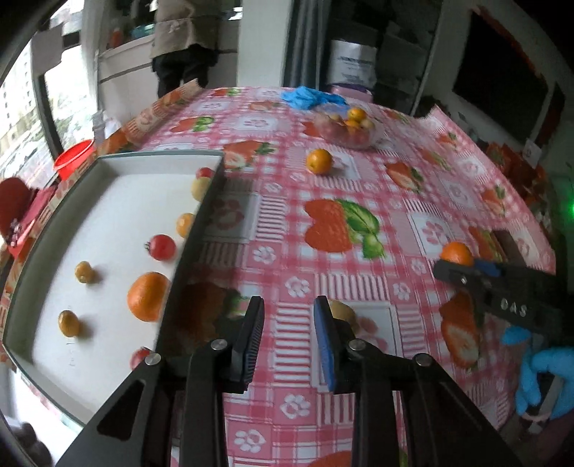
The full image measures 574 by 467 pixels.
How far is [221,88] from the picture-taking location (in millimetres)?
529

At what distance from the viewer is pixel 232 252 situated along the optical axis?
18.9cm

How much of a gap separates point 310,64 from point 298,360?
4.410 feet

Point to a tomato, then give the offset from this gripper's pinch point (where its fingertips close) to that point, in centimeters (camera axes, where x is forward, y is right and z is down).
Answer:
(162,247), offset (3.1, -10.5, -3.3)

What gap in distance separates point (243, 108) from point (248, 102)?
5.4cm

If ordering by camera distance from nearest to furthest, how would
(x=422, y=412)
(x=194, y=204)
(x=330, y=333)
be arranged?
(x=422, y=412)
(x=330, y=333)
(x=194, y=204)

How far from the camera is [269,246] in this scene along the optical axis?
197mm

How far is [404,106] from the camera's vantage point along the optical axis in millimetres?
1400

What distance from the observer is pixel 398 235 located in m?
0.224

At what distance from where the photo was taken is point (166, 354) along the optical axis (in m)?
0.119

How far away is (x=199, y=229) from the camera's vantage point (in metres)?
0.181

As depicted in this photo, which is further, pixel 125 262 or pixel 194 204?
pixel 194 204

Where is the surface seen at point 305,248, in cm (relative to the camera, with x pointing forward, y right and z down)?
(20.1, 1.4, 0.2)

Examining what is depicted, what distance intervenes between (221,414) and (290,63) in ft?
4.621

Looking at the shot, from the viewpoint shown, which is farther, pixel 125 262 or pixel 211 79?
pixel 211 79

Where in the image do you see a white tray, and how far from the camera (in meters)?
[108,201], 0.206 meters

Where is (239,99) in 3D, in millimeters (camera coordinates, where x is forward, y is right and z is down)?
(462, -127, -368)

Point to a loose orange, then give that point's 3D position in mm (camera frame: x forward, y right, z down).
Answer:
(319, 161), at (252, 36, -101)

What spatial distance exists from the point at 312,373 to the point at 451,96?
2.504m

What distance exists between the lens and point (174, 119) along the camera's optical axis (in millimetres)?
371

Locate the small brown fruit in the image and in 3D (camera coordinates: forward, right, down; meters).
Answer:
(343, 311), at (0.147, 0.037, 0.046)
